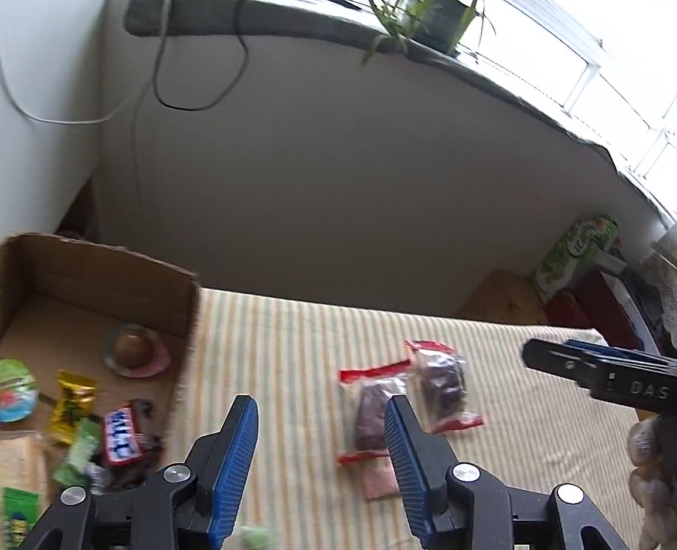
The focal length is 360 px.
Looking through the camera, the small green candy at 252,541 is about 16.1 cm away.
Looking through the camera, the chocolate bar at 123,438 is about 14.2 cm away.
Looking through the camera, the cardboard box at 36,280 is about 20.8 cm away.
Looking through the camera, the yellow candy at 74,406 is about 16.6 cm away.
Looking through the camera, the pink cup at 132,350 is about 20.5 cm away.
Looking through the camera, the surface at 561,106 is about 131.0 cm away.
